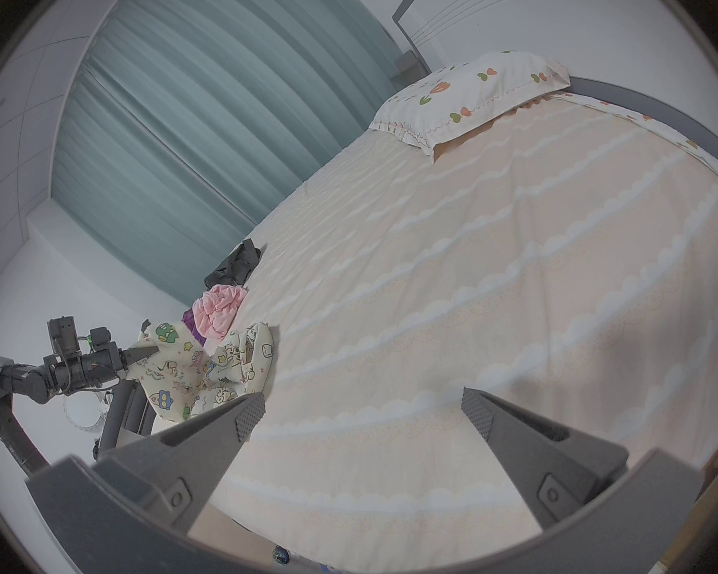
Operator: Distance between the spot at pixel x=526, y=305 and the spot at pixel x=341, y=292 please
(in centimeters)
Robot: Around 23.0 centimeters
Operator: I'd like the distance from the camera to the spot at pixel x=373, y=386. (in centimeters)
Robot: Around 18.9 centimeters
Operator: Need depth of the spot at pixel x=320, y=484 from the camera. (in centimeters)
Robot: Around 15.4 centimeters
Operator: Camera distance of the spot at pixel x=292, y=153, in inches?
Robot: Around 51.3 inches
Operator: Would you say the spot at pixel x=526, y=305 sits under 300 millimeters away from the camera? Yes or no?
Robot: Yes
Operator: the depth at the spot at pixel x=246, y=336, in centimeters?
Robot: Around 32.1 centimeters
